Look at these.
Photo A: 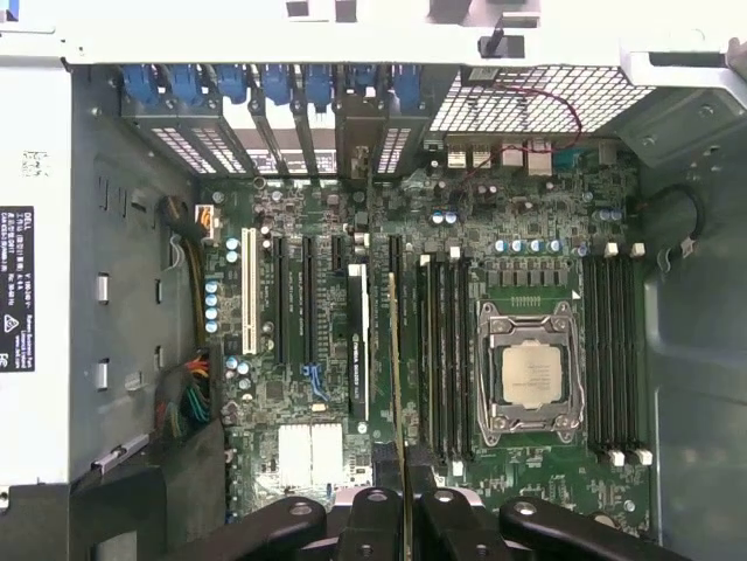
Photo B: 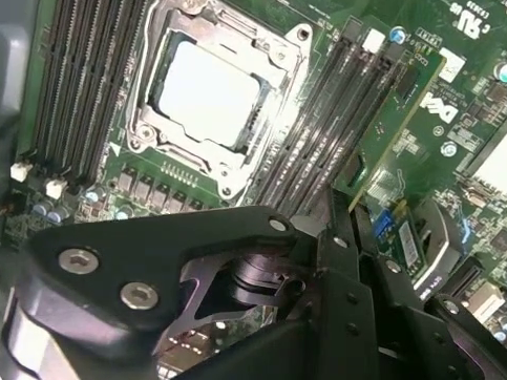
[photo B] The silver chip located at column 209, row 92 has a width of 45 millimeters.
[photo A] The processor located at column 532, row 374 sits 329 millimeters from the camera.
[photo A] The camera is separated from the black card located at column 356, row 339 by 261 millimeters.
